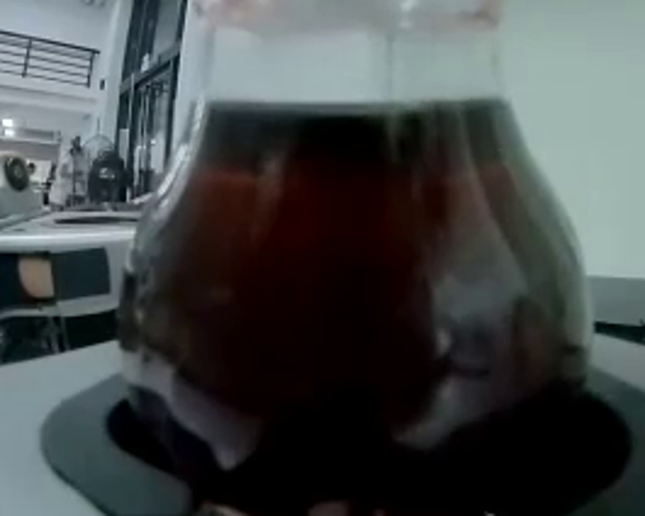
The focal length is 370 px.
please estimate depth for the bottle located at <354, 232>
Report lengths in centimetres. 7.4 centimetres.
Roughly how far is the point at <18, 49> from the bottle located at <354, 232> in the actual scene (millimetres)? 8174 millimetres.
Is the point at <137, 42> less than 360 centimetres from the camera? No.
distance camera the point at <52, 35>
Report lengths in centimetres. 523.3 centimetres.
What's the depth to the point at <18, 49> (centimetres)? 496.8 centimetres.
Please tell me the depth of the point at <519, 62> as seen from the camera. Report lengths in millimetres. 1263 millimetres.
